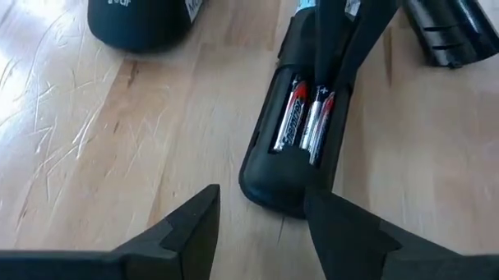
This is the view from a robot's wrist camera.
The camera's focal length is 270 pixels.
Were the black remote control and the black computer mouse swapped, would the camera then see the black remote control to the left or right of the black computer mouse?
left
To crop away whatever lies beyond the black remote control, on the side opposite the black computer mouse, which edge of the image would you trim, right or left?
right
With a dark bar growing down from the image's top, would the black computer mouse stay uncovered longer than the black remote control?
no
